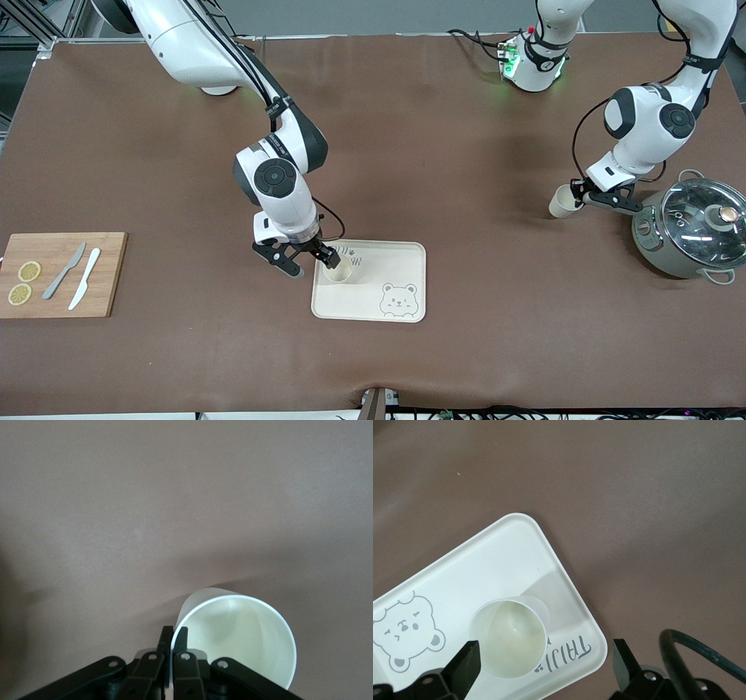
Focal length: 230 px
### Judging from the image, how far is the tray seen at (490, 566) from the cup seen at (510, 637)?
~0.094 m

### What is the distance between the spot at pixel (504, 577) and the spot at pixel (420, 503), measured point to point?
~0.157 m

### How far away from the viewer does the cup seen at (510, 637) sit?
~0.273 m

